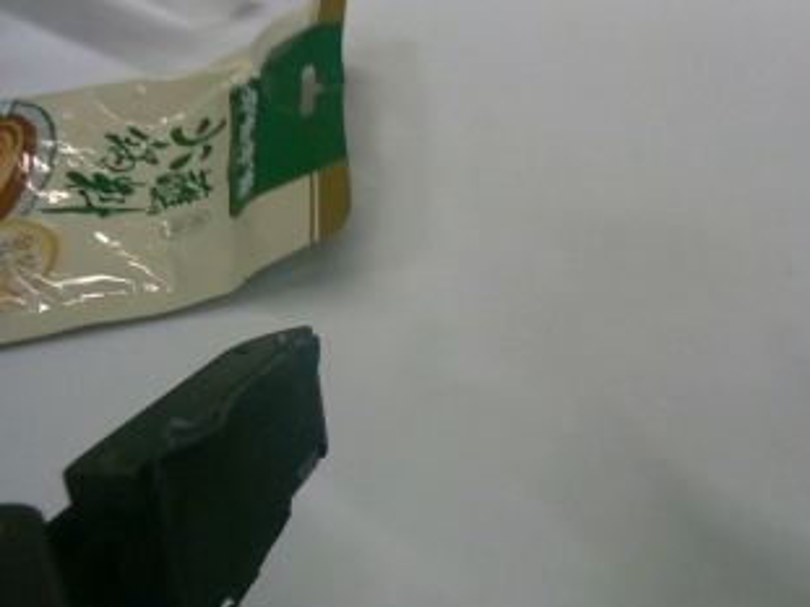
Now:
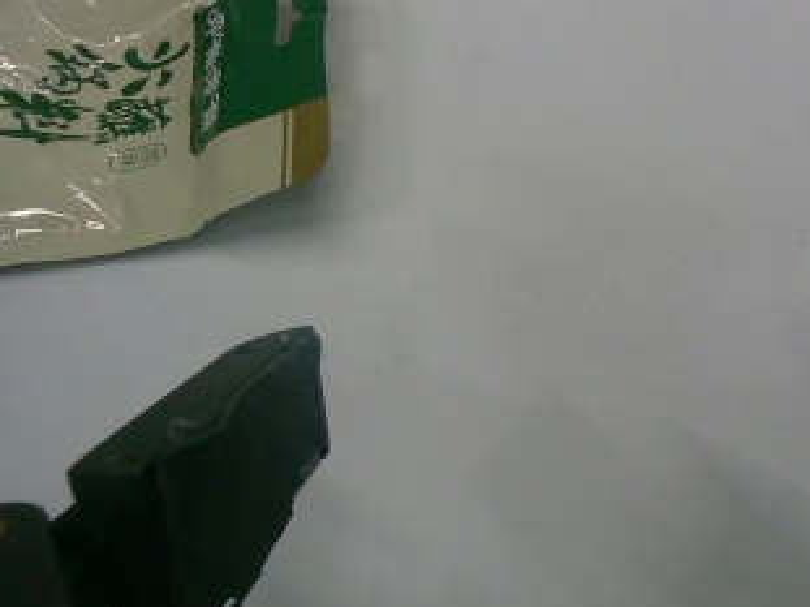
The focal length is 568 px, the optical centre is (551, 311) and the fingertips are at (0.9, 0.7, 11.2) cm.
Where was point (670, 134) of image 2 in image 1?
[666, 175]
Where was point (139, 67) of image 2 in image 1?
[183, 144]
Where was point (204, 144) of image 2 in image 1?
[241, 208]
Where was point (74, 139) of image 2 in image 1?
[130, 211]
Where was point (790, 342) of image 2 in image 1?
[782, 362]
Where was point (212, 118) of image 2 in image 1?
[248, 185]
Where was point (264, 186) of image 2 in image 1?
[295, 242]
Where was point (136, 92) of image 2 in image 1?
[183, 166]
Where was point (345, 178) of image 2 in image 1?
[369, 234]
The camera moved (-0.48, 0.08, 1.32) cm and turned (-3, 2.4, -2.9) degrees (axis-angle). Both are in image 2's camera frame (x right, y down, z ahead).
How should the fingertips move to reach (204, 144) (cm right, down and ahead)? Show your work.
In image 1: (241, 208)
Lens distortion: small, but there's too little parallax to triangulate reliably
Estimated depth ≈ 16.1 cm
Right of the camera = (x - centre x) * depth / focal length = (204 - 551) * 16.1 / 568 = -9.8 cm
Down from the camera = (y - centre y) * depth / focal length = (144 - 311) * 16.1 / 568 = -4.7 cm
From the fingertips = (right, down, depth) - fingertips = (-9.8, -4.7, 16.1) - (0.9, 0.7, 11.2) = (-10.7, -5.4, 4.9) cm
Between the fingers? no
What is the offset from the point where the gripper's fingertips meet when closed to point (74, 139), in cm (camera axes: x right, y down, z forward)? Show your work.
In image 1: (130, 211)
Lens distortion: small
Without the rotation = (130, 211) rotated by (3, -2.4, 2.9) degrees = (93, 153)
Disparity in x = 93 - 74 = 19 px
Pixels from centre = 93 - 551 = -458 px
Depth = (focal length * move right - pixels from centre * move ahead) / disparity = (568 * (-0.48) - (-458) * 1.32) / 19 = (-272.64 - (-604.56)) / 19 = 331.92 / 19 = 17.5 cm
Right of the camera ≈ -14.9 cm
Down from the camera ≈ -5.4 cm
From the fingertips = (right, down, depth) - fingertips = (-14.9, -5.4, 17.5) - (0.9, 0.7, 11.2) = (-15.8, -6.1, 6.3) cm
Between the fingers? no
